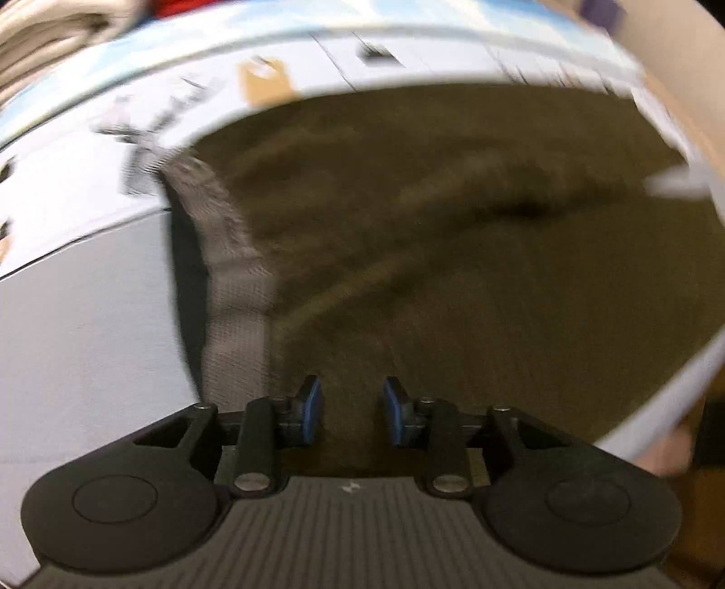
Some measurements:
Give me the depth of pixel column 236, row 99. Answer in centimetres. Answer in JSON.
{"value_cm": 34.3}

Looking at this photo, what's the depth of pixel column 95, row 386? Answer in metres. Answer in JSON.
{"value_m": 0.207}

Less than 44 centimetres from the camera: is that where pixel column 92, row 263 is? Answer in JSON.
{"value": true}

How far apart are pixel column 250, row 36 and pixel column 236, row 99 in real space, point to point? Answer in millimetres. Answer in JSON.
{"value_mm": 211}

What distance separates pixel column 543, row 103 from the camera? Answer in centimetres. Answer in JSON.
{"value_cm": 32.1}

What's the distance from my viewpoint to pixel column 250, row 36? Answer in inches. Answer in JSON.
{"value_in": 16.4}

